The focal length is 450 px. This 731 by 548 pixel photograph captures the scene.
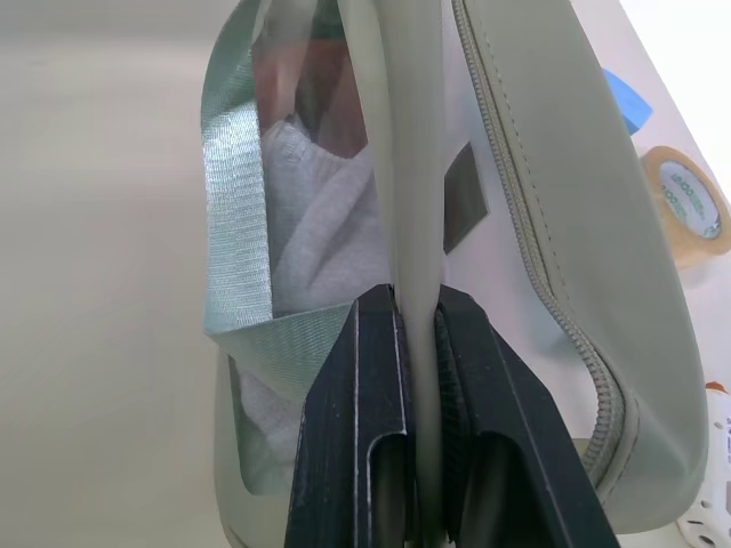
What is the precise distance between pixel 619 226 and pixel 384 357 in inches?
2.92

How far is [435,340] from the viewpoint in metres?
0.073

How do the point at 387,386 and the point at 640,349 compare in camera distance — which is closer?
the point at 387,386

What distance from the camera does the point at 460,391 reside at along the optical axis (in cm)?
6.2

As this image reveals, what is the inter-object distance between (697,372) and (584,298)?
29 millimetres

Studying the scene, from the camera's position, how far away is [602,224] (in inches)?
4.15

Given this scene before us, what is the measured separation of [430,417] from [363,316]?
0.061 ft

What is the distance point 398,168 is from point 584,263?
52mm

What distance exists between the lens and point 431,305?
0.075m

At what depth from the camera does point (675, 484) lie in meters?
0.088

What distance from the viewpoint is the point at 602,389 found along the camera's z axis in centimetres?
8.9

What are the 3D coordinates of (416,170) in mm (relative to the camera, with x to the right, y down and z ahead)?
(10, -18, 78)

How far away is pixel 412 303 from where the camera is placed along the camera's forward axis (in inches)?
2.97

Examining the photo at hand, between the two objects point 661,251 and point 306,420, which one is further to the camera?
point 661,251

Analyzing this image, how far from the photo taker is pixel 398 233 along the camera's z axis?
7.8 centimetres

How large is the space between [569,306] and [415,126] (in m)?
0.052

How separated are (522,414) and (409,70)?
6.2 cm

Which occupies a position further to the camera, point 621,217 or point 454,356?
point 621,217

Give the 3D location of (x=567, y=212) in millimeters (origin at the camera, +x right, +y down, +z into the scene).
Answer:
(48, -14, 103)

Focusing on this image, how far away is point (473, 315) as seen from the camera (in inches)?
2.87

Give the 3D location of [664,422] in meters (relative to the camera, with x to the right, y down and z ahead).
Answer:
(0.061, 0.030, 0.089)
